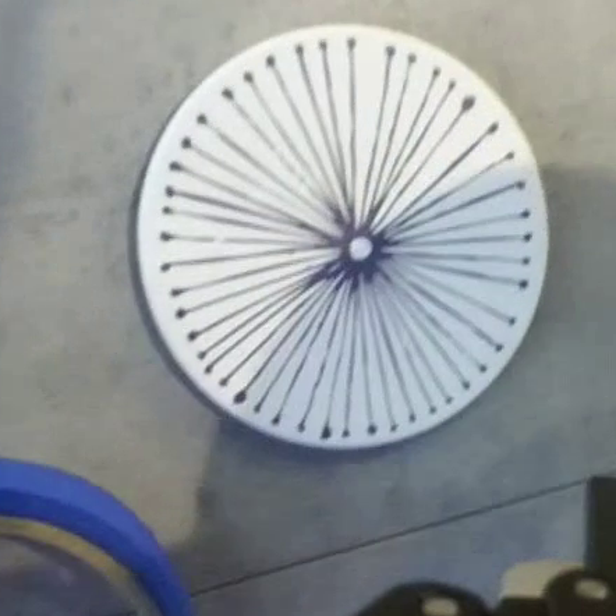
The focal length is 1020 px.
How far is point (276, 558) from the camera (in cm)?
27.8
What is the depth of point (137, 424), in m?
0.254
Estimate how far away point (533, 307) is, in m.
0.276
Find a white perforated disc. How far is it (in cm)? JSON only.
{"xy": [339, 198], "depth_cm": 24.9}
